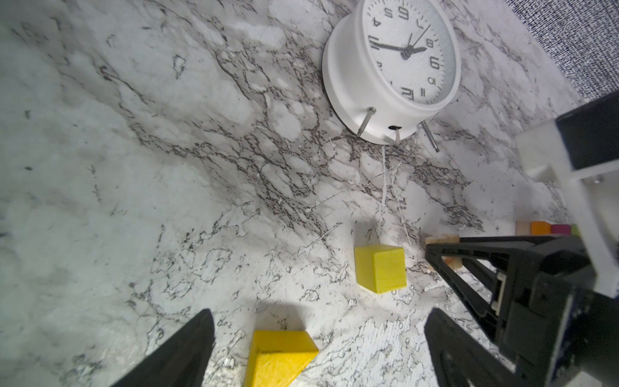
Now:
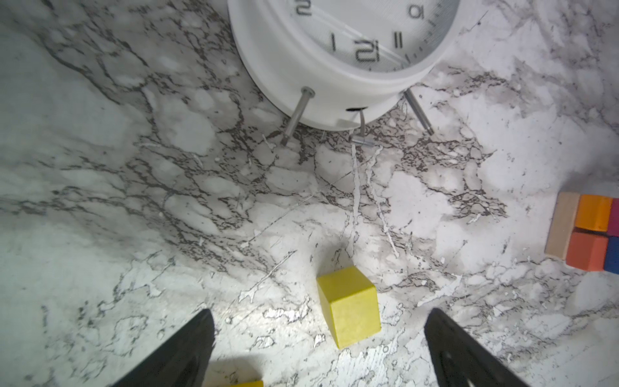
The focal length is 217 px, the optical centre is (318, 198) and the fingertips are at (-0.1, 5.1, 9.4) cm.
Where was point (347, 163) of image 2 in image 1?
[379, 168]
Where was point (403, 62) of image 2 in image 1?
[425, 104]
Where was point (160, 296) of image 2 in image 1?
[244, 237]
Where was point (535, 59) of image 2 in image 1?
[491, 128]
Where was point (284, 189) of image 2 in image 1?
[339, 176]
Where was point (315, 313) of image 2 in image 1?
[351, 279]
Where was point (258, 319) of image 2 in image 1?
[309, 273]
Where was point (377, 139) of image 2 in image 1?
[398, 156]
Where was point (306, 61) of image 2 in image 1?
[381, 88]
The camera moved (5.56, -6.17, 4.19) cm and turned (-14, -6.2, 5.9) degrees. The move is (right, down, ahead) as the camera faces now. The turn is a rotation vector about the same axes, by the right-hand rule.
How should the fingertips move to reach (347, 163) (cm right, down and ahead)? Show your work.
Same point in image 1: (379, 168)
Lens distortion: small
Corrected for the turn = (379, 168) rotated by (14, 6.2, -5.9) degrees = (404, 100)
Parallax in y = 100 - 163 = -63 px
Pixels from centre = 100 - 198 = -98 px
Depth = (focal length * move down - pixels from centre * move ahead) / parallax = (217 * (-6.17) - (-98) * 4.19) / (-63) = (-1338.89 - (-410.62)) / (-63) = -928.27 / (-63) = 14.7 cm
Right of the camera ≈ 2.0 cm
Down from the camera ≈ -2.2 cm
Offset = (right, down, depth) - fingertips = (2.0, -2.2, 14.7) - (-0.1, 5.1, 9.4) = (2.1, -7.3, 5.3) cm
Between the fingers? no
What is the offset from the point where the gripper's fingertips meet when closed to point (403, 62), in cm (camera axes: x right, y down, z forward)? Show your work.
Same point in image 1: (425, 104)
Lens distortion: small
Corrected for the turn = (425, 104) rotated by (14, 6.2, -5.9) degrees = (462, 7)
Parallax in x = 462 - 403 = 59 px
Pixels from centre = 462 - 318 = 144 px
Depth = (focal length * move right - pixels from centre * move ahead) / parallax = (217 * 5.56 - 144 * 4.19) / 59 = (1206.52 - 603.36) / 59 = 603.16 / 59 = 10.2 cm
Right of the camera ≈ 4.0 cm
Down from the camera ≈ -5.9 cm
Offset = (right, down, depth) - fingertips = (4.0, -5.9, 10.2) - (-0.1, 5.1, 9.4) = (4.1, -11.0, 0.8) cm
Between the fingers? no
